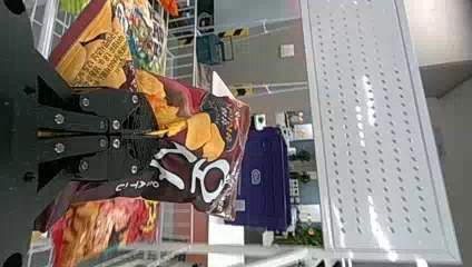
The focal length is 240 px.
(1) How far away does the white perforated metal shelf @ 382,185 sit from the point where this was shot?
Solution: 408 mm
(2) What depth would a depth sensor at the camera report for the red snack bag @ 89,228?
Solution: 288 mm
